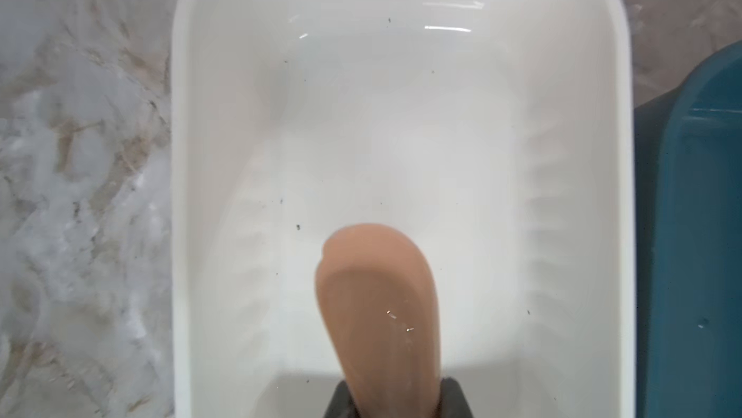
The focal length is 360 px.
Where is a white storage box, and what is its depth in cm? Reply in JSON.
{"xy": [403, 56], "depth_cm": 18.4}
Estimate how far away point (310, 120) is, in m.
0.182
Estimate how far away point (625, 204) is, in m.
0.125
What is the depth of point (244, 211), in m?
0.169
